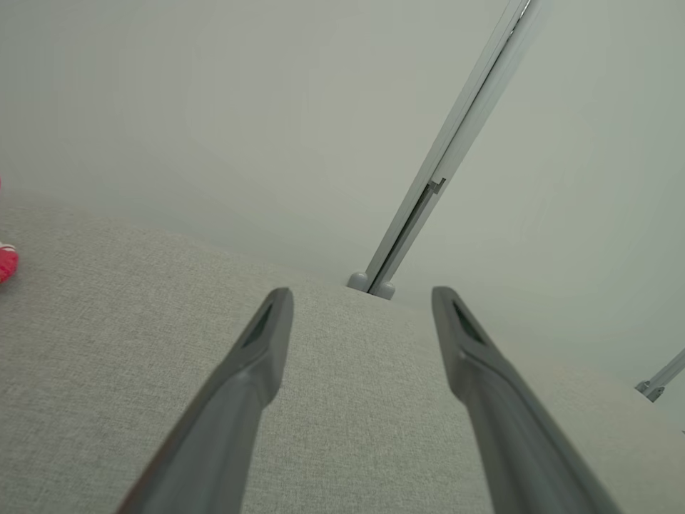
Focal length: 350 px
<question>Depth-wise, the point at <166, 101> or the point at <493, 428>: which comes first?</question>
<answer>The point at <493, 428>.</answer>
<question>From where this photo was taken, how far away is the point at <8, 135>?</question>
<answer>636 mm.</answer>
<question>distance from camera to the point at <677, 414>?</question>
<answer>1093 mm.</answer>
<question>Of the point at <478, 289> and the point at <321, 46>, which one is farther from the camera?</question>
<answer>The point at <478, 289>.</answer>
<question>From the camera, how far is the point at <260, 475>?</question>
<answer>203 mm.</answer>
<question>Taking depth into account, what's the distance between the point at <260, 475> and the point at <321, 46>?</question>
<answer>619 mm.</answer>
